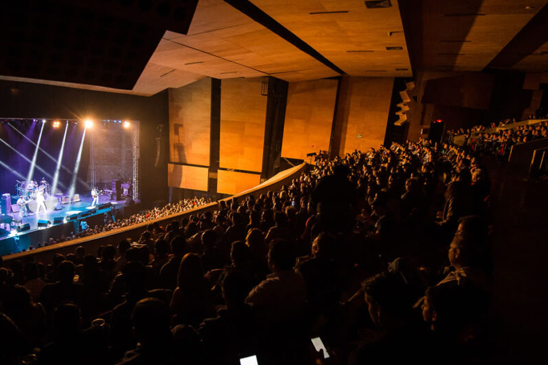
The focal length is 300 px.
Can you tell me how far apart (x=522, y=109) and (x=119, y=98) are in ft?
70.5

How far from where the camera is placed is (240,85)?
1613 cm

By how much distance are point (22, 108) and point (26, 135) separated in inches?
366

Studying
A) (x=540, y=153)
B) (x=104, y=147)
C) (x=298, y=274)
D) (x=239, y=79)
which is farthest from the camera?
(x=104, y=147)

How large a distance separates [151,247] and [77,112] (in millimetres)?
10319

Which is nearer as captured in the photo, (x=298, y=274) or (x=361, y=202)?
(x=298, y=274)

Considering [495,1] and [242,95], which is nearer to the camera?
[495,1]

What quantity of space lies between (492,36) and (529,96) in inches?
484

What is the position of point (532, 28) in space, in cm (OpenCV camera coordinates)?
(642, -383, 769)

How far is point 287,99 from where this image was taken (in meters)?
17.1

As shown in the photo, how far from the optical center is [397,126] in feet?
50.5

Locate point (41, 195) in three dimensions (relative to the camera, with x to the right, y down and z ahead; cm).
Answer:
(-1453, 79, 1843)

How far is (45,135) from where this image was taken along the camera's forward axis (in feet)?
62.5

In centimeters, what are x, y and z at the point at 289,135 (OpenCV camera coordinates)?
(88, -270, 1717)

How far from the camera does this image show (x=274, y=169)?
17.3 meters

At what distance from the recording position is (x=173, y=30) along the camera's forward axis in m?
3.56

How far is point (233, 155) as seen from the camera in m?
17.0

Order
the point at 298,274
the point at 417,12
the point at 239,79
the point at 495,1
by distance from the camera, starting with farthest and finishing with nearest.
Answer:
1. the point at 239,79
2. the point at 417,12
3. the point at 495,1
4. the point at 298,274

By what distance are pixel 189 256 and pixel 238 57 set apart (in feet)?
28.7

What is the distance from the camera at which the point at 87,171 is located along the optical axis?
2202cm

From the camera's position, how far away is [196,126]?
1733 cm

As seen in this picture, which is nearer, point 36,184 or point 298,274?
point 298,274

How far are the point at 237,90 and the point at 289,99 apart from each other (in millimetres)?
2987
